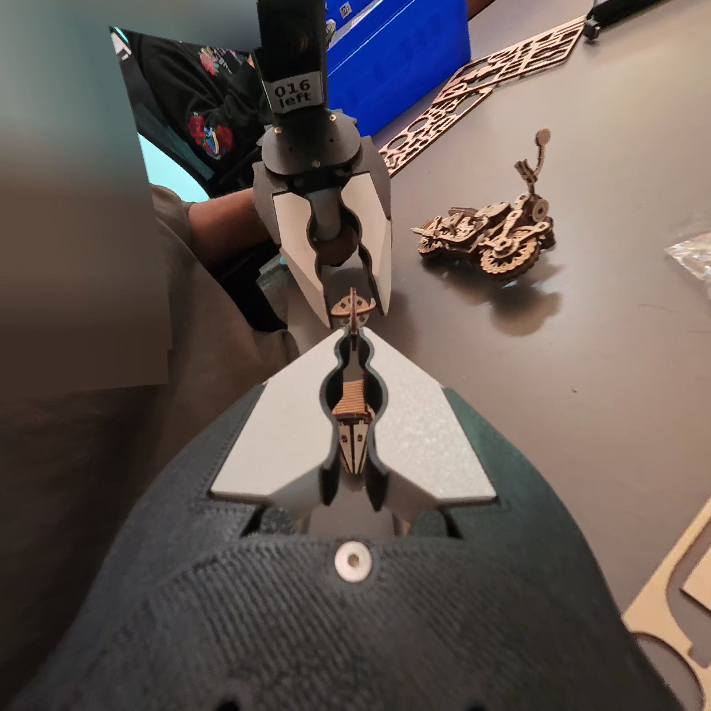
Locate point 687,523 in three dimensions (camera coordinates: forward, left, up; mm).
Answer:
(119, -133, -67)

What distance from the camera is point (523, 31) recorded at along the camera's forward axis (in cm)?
41.5

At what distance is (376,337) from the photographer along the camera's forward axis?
0.123 meters

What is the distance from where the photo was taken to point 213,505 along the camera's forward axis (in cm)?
6.2

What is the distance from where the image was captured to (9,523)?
149 mm

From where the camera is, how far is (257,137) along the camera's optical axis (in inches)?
37.11

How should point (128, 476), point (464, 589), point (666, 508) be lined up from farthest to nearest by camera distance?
point (128, 476)
point (666, 508)
point (464, 589)

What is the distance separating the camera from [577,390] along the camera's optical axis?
0.163 m

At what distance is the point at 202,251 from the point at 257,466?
36.6 cm

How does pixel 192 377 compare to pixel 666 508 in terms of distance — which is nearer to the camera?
pixel 666 508

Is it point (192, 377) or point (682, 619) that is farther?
point (192, 377)

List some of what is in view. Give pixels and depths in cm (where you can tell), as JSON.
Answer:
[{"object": "part-built wooden motorcycle", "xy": [496, 234]}, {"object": "plastic bag", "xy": [692, 257], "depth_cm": 16.5}, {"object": "blue box", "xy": [396, 57], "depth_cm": 43.1}]

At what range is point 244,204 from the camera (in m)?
0.336

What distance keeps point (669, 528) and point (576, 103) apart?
0.358 metres

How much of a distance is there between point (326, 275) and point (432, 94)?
364mm

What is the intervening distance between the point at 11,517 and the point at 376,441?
0.663ft

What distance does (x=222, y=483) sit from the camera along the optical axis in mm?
66

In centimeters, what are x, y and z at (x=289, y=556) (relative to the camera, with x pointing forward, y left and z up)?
(5.0, 1.1, -3.4)
